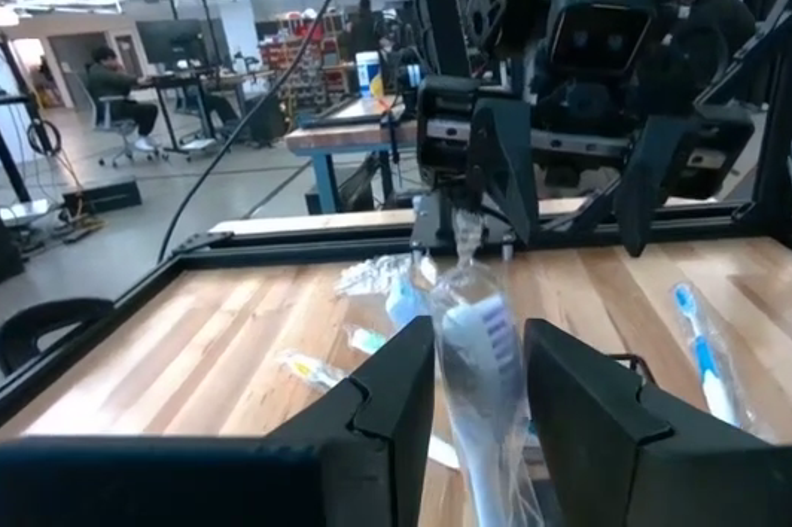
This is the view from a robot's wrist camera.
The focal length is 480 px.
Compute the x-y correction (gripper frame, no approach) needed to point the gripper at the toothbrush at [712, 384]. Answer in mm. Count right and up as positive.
(186, -142)

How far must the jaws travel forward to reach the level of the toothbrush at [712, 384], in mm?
195

